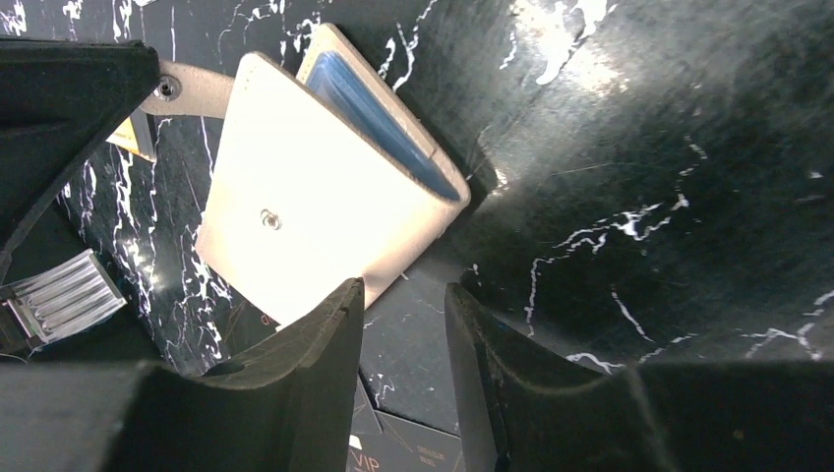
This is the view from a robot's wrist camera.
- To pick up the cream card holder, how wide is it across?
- Approximately 3.1 inches.
